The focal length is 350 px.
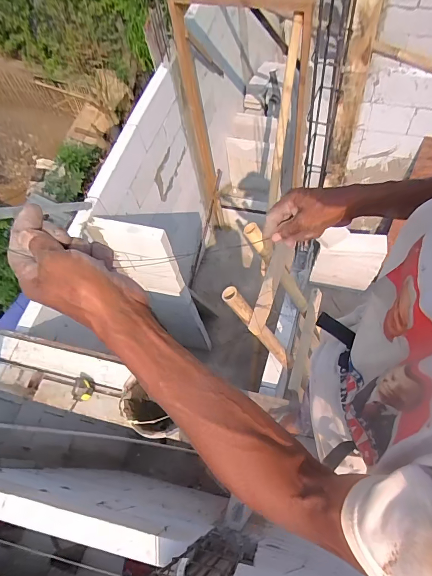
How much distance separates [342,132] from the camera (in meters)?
2.438

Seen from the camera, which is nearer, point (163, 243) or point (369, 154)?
point (163, 243)

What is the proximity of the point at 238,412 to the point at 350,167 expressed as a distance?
2.712 metres

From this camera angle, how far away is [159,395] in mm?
307

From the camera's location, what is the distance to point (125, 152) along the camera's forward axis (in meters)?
2.246

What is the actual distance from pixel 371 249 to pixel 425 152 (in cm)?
69.6

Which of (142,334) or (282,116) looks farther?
(282,116)

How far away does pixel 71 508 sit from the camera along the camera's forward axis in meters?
1.012

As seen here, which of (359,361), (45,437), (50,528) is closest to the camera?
(359,361)

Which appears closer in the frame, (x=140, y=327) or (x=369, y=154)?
(x=140, y=327)

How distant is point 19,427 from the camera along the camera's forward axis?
5.477ft

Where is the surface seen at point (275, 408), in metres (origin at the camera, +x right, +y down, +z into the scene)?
(0.234, 0.483, 1.321)

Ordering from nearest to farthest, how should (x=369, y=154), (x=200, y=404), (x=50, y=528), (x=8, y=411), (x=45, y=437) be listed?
(x=200, y=404) < (x=50, y=528) < (x=8, y=411) < (x=45, y=437) < (x=369, y=154)

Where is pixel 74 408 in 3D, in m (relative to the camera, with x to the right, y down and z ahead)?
(-0.564, 0.492, 1.409)

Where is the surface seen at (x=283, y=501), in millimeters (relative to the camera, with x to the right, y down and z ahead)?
(58, 185, 274)

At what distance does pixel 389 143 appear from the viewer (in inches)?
94.79

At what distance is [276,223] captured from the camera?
0.572 m

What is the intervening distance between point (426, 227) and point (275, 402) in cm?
116.2

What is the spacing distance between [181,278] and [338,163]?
4.707ft

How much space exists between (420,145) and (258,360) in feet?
5.910

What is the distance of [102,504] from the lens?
1.168 m

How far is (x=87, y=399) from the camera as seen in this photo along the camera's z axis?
4.672 ft

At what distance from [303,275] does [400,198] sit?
3.826ft
